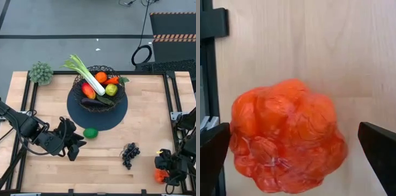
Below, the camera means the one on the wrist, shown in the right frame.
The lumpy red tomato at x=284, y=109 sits 17 millimeters from the gripper's fingertips.
